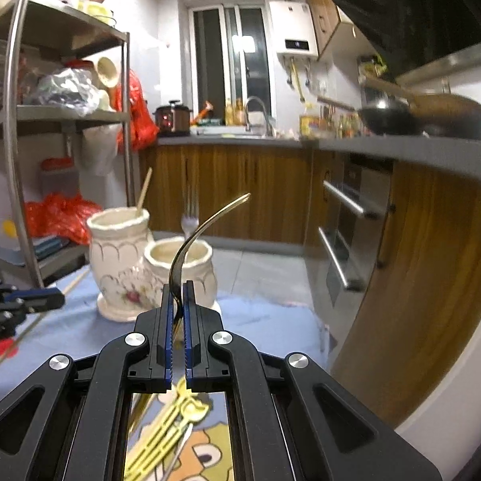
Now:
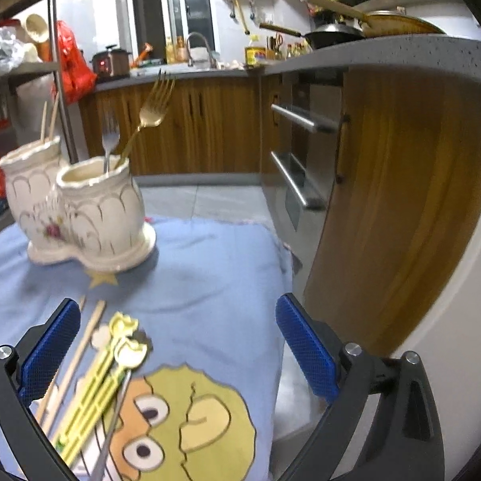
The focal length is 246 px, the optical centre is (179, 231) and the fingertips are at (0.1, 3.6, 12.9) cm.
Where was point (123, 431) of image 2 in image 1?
[180, 470]
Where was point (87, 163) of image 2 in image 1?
[169, 240]
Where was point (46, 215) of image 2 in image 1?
[130, 282]
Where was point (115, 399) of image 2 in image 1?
[176, 445]
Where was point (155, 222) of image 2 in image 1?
[219, 299]
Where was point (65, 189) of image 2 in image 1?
[156, 267]
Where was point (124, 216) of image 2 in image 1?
[203, 296]
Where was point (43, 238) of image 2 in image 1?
[120, 299]
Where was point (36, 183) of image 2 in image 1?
[125, 253]
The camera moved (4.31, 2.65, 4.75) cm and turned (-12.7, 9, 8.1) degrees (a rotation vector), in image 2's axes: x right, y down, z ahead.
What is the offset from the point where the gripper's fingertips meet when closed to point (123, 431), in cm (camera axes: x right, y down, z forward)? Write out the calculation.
Same point in image 1: (180, 470)
Lens distortion: too large to triangulate
Estimated depth ~ 12.9 cm
Right of the camera ~ -4.0 cm
Down from the camera ~ 14.3 cm
Offset = (right, down, depth) - fingertips = (-4.0, 14.3, 12.9) - (0.1, 3.6, 12.9) = (-4.1, 10.7, 0.0) cm
If I closed now, would that point be between the fingertips? no
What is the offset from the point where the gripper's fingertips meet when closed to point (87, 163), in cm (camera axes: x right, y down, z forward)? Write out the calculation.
Same point in image 1: (169, 240)
Lens distortion: too large to triangulate
Estimated depth ~ 26.3 cm
Right of the camera ~ -10.7 cm
Down from the camera ~ -7.9 cm
Offset = (right, down, depth) - fingertips = (-10.7, -7.9, 26.3) - (0.1, 3.6, 12.9) = (-10.8, -11.5, 13.4) cm
If I closed now, would that point be between the fingertips? no
